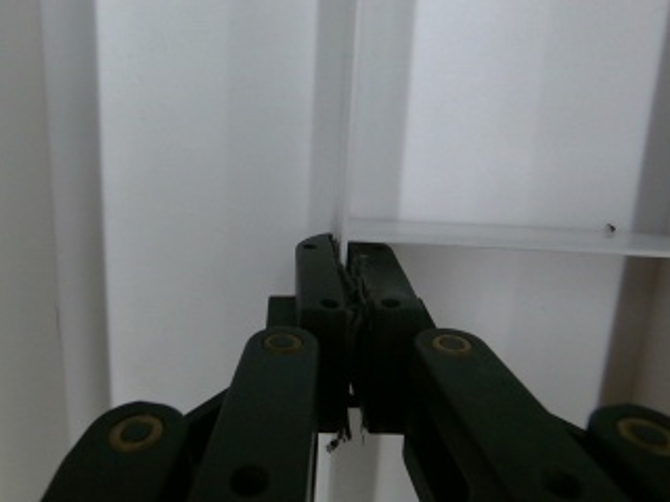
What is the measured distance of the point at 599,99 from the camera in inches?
6.78

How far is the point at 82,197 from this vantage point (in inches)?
6.79

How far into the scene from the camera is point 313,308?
8.4 cm

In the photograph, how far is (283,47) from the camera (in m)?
0.166

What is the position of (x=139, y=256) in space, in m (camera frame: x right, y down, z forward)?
(-0.079, 0.002, 0.178)

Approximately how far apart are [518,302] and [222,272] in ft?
0.382

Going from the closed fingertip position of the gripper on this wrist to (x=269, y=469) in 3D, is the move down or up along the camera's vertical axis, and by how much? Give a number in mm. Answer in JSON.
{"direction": "down", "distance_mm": 17}

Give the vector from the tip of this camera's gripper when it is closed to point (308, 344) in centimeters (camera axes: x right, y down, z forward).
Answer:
(-0.5, 0.8, -3.9)

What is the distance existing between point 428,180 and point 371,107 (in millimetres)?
35

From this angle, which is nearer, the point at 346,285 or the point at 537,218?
the point at 346,285

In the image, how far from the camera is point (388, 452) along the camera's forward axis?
18.5 centimetres

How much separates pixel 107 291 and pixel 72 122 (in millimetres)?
68

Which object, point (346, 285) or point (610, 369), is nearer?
point (346, 285)

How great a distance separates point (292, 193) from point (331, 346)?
0.099 m

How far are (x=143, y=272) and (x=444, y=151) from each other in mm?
127

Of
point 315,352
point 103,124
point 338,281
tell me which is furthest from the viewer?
point 103,124

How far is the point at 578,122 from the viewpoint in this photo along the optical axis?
6.82 inches

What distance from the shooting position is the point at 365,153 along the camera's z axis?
0.173m

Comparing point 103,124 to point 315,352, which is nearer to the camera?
point 315,352

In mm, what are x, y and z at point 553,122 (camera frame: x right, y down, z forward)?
(80, -48, 173)

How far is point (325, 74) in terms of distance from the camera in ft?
0.548

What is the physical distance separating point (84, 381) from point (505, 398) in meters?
0.179

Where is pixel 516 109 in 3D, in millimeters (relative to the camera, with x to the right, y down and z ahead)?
(66, -52, 172)

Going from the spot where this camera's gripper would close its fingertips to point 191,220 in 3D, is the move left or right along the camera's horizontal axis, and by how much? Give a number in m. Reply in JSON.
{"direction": "left", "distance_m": 0.058}

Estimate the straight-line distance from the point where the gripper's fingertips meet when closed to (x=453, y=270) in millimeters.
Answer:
79

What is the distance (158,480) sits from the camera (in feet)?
0.162

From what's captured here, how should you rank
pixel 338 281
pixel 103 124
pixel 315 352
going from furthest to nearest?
1. pixel 103 124
2. pixel 338 281
3. pixel 315 352
